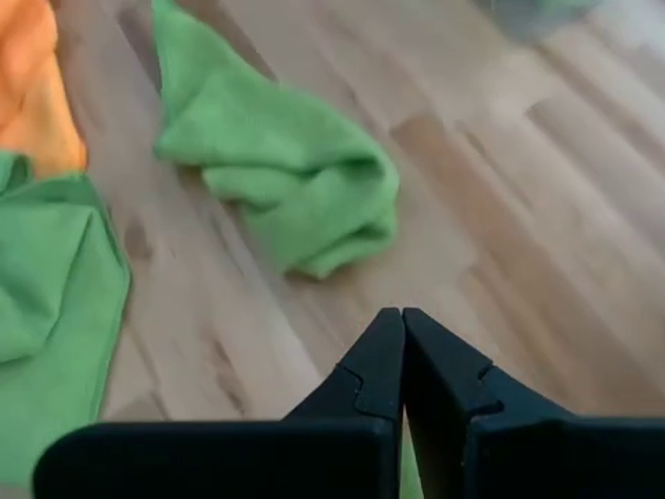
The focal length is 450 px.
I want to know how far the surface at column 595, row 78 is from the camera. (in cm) 32.5
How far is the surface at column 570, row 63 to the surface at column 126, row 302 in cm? 37.0
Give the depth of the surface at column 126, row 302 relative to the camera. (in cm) 31.8
